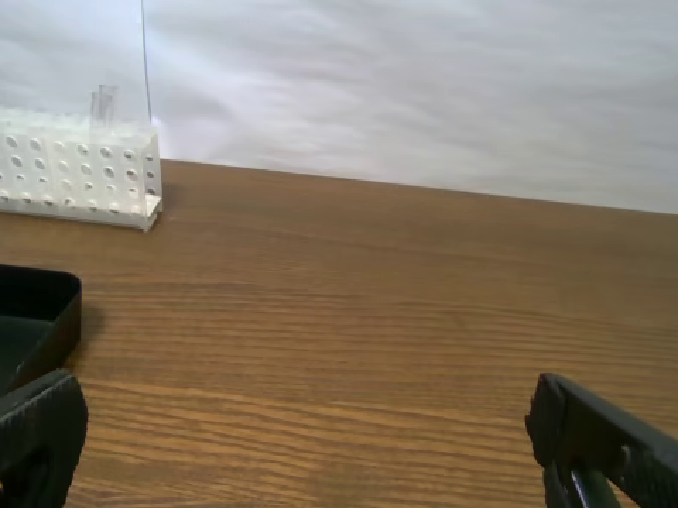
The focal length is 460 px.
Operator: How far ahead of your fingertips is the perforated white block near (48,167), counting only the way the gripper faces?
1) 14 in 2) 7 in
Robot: 1
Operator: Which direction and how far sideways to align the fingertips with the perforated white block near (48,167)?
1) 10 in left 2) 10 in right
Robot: 1
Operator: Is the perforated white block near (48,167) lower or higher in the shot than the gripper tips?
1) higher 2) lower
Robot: 1
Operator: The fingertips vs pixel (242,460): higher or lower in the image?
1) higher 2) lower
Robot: 1
